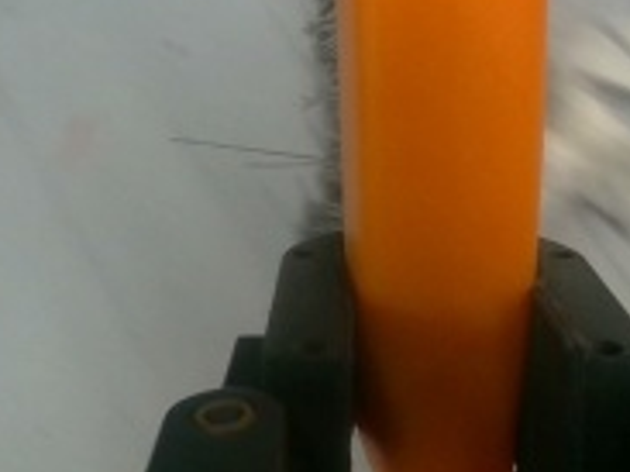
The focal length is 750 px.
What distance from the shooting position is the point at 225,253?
0.161 metres

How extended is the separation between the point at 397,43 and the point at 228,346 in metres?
0.095

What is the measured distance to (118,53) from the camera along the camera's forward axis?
172mm

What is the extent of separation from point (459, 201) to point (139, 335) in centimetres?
10.3

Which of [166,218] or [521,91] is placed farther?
[166,218]

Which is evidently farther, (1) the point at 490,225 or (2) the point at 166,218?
(2) the point at 166,218

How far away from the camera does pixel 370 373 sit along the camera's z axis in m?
0.091

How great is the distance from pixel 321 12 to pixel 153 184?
52 mm

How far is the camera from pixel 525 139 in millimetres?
83

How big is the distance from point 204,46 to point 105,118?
0.092 ft

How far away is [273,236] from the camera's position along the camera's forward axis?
158 mm

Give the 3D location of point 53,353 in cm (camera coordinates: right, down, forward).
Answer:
(-5.9, 2.7, 17.2)

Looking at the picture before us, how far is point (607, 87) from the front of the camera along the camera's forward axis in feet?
0.461

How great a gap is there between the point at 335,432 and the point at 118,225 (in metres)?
0.106

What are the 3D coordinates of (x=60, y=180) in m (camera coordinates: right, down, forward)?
(-0.057, -0.012, 0.174)

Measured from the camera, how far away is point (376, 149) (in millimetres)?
84

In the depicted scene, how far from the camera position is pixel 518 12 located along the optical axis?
0.080 meters

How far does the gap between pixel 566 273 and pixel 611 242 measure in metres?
0.054

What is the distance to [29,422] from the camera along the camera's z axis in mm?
172

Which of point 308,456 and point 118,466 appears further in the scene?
point 118,466

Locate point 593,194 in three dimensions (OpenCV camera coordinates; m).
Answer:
(0.053, -0.008, 0.140)
